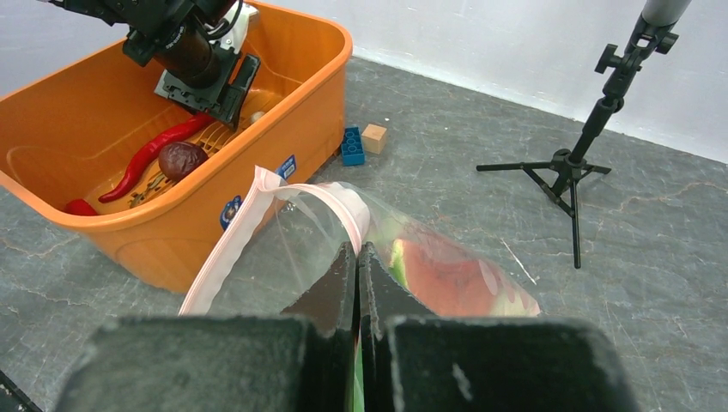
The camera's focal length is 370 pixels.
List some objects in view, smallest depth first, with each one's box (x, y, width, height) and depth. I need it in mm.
1. black tripod: [476, 15, 202, 254]; 435 mm
2. orange plastic bin: [0, 2, 352, 291]; 441 mm
3. red chili pepper: [98, 112, 117, 91]; 520 mm
4. wooden block: [361, 124, 26, 30]; 539 mm
5. blue toy brick: [341, 126, 25, 41]; 541 mm

